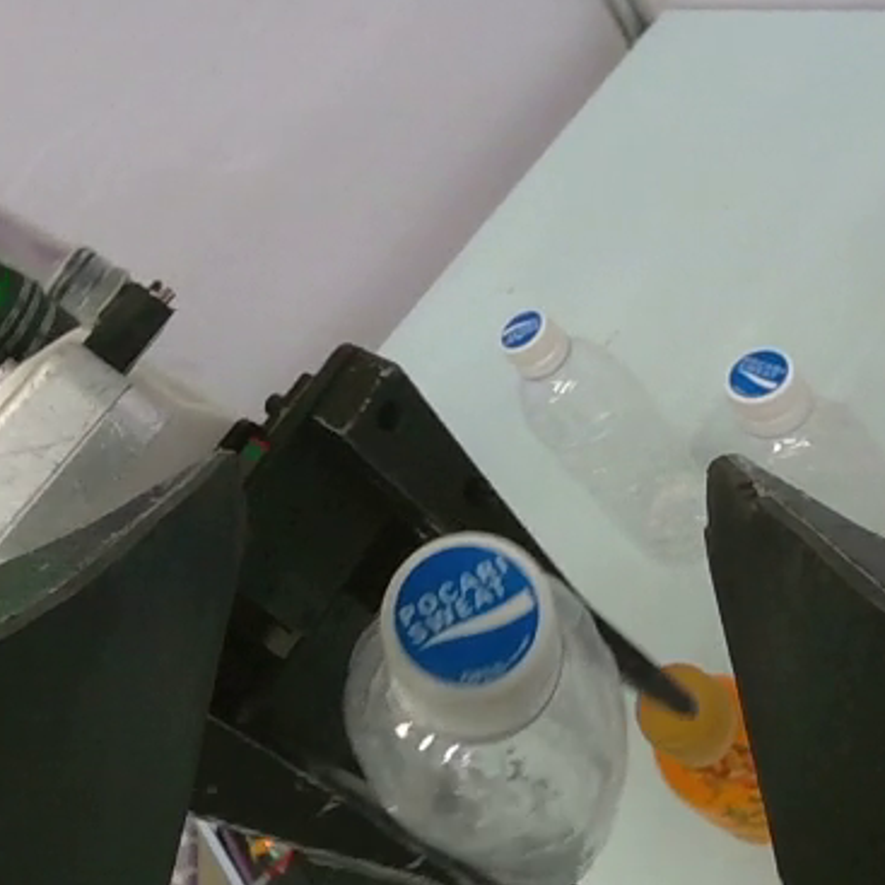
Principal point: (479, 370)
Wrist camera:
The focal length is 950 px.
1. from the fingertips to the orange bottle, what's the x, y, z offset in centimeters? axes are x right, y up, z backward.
[10.0, -15.5, -26.0]
